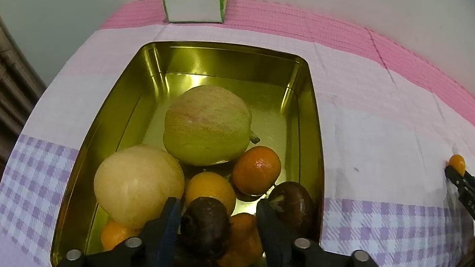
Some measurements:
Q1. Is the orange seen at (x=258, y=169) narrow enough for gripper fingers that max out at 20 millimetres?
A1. Nope.

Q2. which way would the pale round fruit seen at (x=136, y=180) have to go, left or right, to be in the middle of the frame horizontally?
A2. Right.

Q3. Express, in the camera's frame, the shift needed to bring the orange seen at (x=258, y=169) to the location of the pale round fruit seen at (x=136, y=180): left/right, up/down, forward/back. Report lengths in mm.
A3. Left by 76 millimetres; down by 4 millimetres; back by 26 millimetres.

